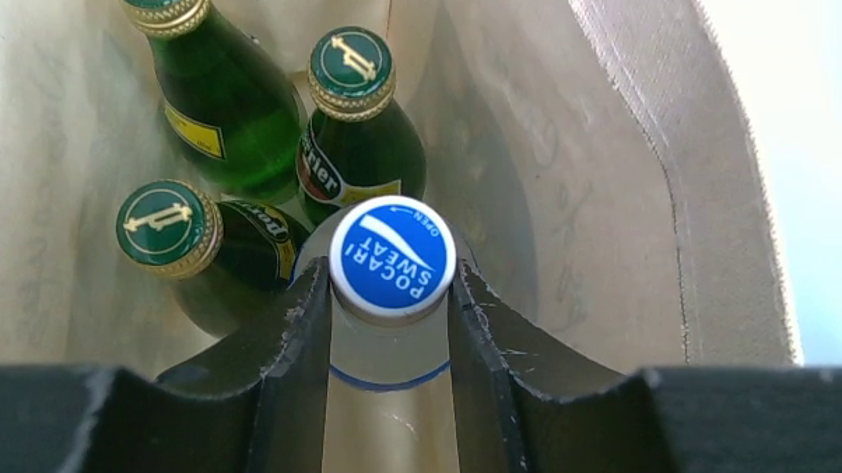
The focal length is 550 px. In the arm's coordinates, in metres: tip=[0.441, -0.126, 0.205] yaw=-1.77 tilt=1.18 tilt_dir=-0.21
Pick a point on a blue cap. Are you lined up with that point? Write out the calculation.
Blue cap: pixel (392, 252)
Spot straight below the gripper: (392, 272)
Error right in the image ≈ 0.000 m
Error up in the image ≈ 0.001 m
Image right, in the arm's axes = (cos(yaw), sin(yaw)) = (cos(-1.77), sin(-1.77)) = (-0.198, -0.980)
Image up, in the arm's axes = (-sin(yaw), cos(yaw)) = (0.980, -0.198)
Move = error right × image right + error up × image up = 0.000 × (-0.198, -0.980) + 0.001 × (0.980, -0.198) = (0.001, 0.000) m
Goal = tip + move = (0.441, -0.126) + (0.001, 0.000) = (0.442, -0.126) m
Length of the move = √(0.001² + 0.000²) = 0.001 m
Lined up (within 0.02 m)? 0.001 < 0.02, so yes
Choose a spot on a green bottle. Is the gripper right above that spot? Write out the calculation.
Green bottle: pixel (234, 111)
Spot straight below the gripper: (392, 272)
Error right in the image ≈ -0.065 m
Error up in the image ≈ 0.082 m
Image right, in the arm's axes = (cos(yaw), sin(yaw)) = (cos(-1.77), sin(-1.77)) = (-0.198, -0.980)
Image up, in the arm's axes = (-sin(yaw), cos(yaw)) = (0.980, -0.198)
Move = error right × image right + error up × image up = -0.065 × (-0.198, -0.980) + 0.082 × (0.980, -0.198) = (0.093, 0.047) m
Goal = tip + move = (0.441, -0.126) + (0.093, 0.047) = (0.534, -0.079) m
Length of the move = √(0.093² + 0.047²) = 0.104 m
Lined up (within 0.02 m)? 0.104 ≥ 0.02, so no
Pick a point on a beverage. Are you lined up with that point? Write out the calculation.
Beverage: pixel (172, 234)
Spot straight below the gripper: (392, 272)
Error right in the image ≈ -0.060 m
Error up in the image ≈ 0.011 m
Image right, in the arm's axes = (cos(yaw), sin(yaw)) = (cos(-1.77), sin(-1.77)) = (-0.198, -0.980)
Image up, in the arm's axes = (-sin(yaw), cos(yaw)) = (0.980, -0.198)
Move = error right × image right + error up × image up = -0.060 × (-0.198, -0.980) + 0.011 × (0.980, -0.198) = (0.023, 0.057) m
Goal = tip + move = (0.441, -0.126) + (0.023, 0.057) = (0.464, -0.069) m
Length of the move = √(0.023² + 0.057²) = 0.061 m
Lined up (within 0.02 m)? 0.061 ≥ 0.02, so no
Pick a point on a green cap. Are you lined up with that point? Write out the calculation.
Green cap: pixel (353, 66)
Spot straight below the gripper: (392, 272)
Error right in the image ≈ -0.012 m
Error up in the image ≈ 0.063 m
Image right, in the arm's axes = (cos(yaw), sin(yaw)) = (cos(-1.77), sin(-1.77)) = (-0.198, -0.980)
Image up, in the arm's axes = (-sin(yaw), cos(yaw)) = (0.980, -0.198)
Move = error right × image right + error up × image up = -0.012 × (-0.198, -0.980) + 0.063 × (0.980, -0.198) = (0.064, -0.001) m
Goal = tip + move = (0.441, -0.126) + (0.064, -0.001) = (0.505, -0.127) m
Length of the move = √(0.064² + (-0.001)²) = 0.064 m
Lined up (within 0.02 m)? 0.064 ≥ 0.02, so no
